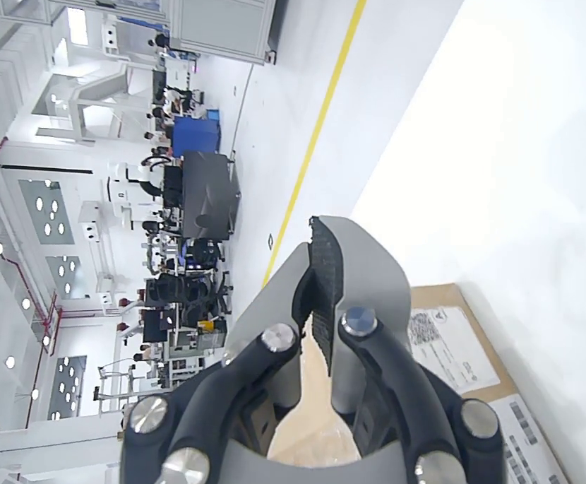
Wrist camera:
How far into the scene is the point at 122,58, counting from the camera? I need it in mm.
It's roughly 5774 millimeters from the lens.
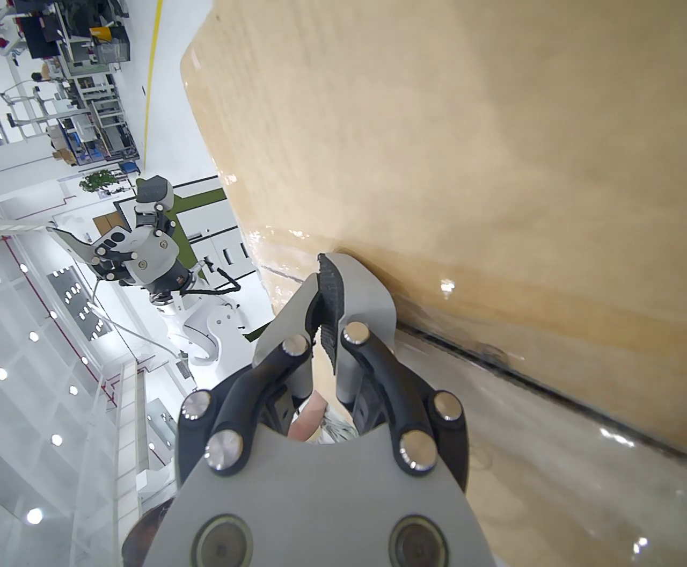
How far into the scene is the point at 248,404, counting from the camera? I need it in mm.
It's roughly 67 millimeters from the lens.
